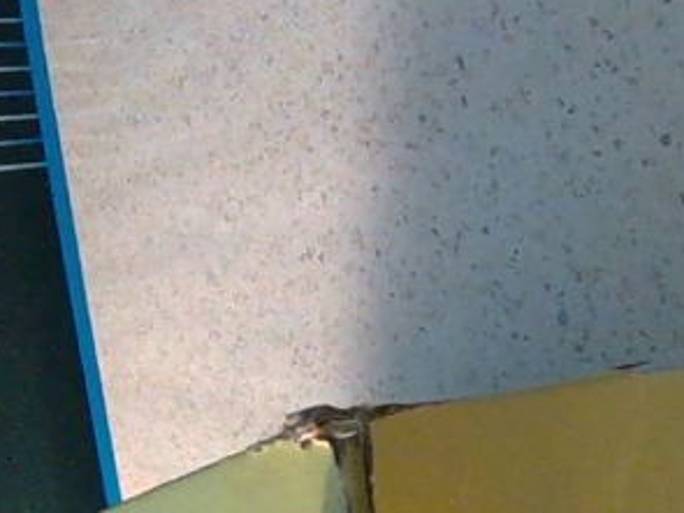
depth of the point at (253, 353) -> 17.1 inches.
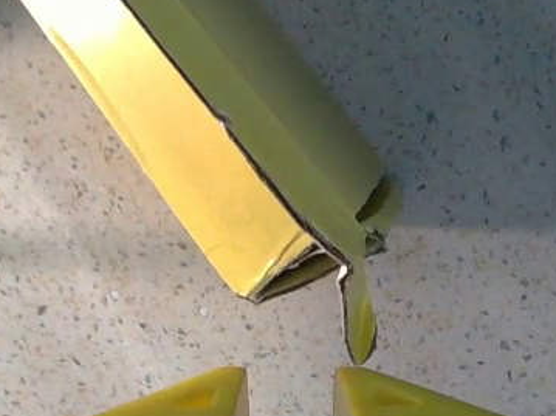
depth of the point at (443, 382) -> 9.9 inches.
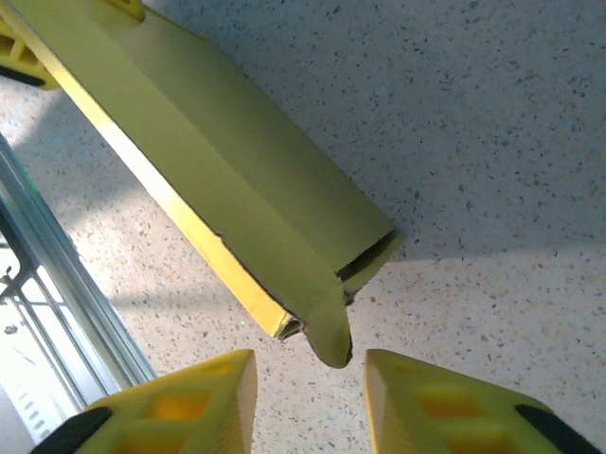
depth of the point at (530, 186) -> 8.5 inches.
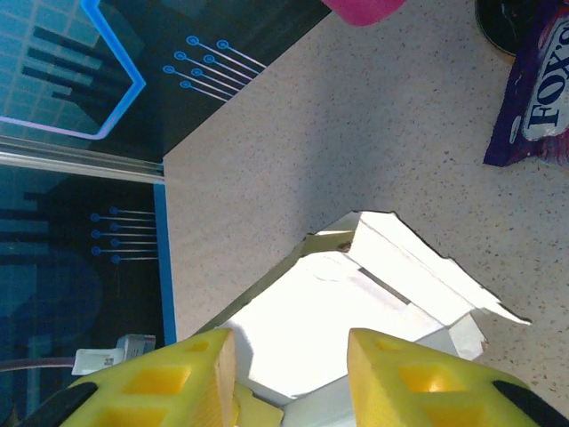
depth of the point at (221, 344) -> 3.1 inches.
